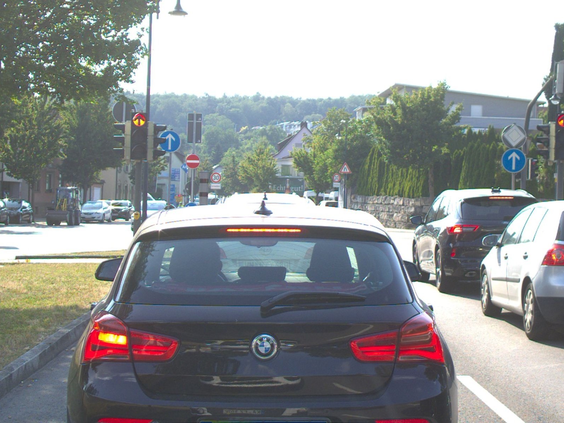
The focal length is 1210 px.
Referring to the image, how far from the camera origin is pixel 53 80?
16.8 m

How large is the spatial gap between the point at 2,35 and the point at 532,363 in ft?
27.0

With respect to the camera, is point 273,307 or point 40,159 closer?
point 273,307

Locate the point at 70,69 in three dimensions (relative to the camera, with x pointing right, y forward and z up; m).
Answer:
(-2.86, 16.28, 1.91)

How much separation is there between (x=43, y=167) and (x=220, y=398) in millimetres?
73292

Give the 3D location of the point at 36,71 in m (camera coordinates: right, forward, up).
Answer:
(-3.25, 15.97, 1.85)

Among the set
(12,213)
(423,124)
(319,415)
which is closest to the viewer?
(319,415)

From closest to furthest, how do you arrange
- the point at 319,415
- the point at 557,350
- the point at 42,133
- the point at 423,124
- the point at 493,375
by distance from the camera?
the point at 319,415, the point at 493,375, the point at 557,350, the point at 423,124, the point at 42,133

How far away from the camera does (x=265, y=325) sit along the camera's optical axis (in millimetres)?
4830

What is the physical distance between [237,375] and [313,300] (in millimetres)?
597

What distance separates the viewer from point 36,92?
16.5 m

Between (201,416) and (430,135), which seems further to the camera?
(430,135)

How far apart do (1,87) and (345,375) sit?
11.7 metres

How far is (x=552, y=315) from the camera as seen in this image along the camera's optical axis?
12.3 metres

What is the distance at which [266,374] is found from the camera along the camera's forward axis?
4929 mm

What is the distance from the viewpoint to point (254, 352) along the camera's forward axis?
194 inches

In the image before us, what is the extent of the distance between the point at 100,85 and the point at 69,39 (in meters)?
1.13

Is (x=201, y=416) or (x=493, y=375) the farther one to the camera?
(x=493, y=375)

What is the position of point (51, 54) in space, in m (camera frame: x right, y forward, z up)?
(-3.55, 18.59, 2.41)

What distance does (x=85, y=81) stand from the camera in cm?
1697

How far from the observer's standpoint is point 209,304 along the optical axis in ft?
16.3

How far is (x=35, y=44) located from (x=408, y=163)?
47708 mm

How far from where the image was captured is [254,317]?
495 cm
